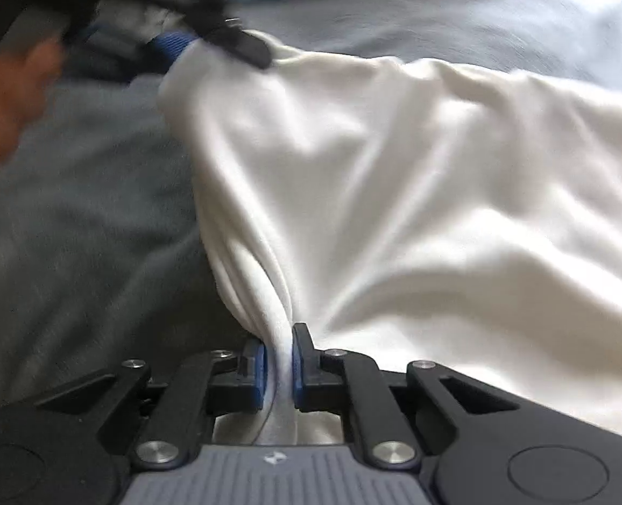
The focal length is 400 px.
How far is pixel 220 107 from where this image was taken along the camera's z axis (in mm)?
152

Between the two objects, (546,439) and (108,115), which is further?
(108,115)

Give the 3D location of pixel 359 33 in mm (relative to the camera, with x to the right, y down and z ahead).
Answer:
(42, -177, 292)

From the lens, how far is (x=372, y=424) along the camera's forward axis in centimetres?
6.8

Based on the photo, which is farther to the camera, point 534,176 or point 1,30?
point 534,176

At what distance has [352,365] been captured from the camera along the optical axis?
3.67 inches

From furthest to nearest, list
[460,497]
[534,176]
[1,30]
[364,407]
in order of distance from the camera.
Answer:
[534,176] → [1,30] → [364,407] → [460,497]

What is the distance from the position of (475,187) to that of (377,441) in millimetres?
149

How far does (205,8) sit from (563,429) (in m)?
0.178

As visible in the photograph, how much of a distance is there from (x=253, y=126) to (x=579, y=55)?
28.5 centimetres

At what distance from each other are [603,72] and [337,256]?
0.282 metres

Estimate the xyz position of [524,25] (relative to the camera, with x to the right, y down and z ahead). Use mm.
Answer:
(186, -191, 268)

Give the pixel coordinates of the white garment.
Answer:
(457, 188)

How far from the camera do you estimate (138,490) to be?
1.87 inches

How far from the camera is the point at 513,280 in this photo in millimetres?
149

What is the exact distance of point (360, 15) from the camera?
301 mm

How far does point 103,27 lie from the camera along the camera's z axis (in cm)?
15.4

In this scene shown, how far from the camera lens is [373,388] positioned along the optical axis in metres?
0.081
